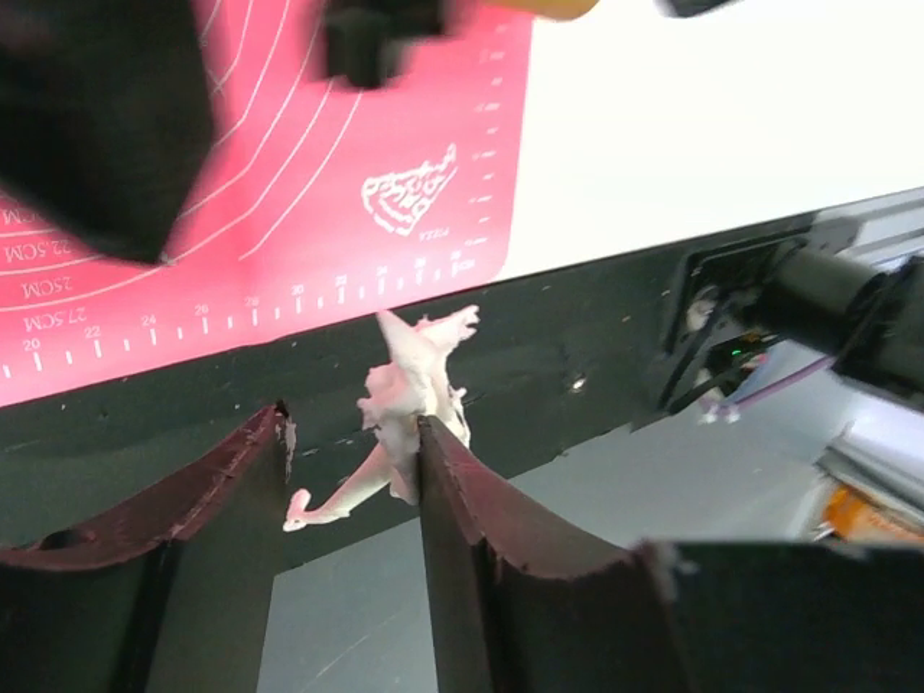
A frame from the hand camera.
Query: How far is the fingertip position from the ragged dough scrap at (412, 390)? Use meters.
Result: 0.017 metres.
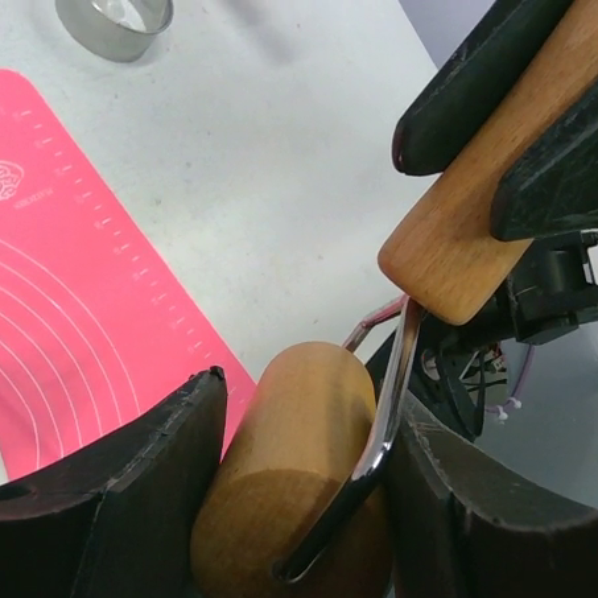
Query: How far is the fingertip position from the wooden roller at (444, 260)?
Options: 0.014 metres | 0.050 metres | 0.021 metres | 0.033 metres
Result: 0.050 metres
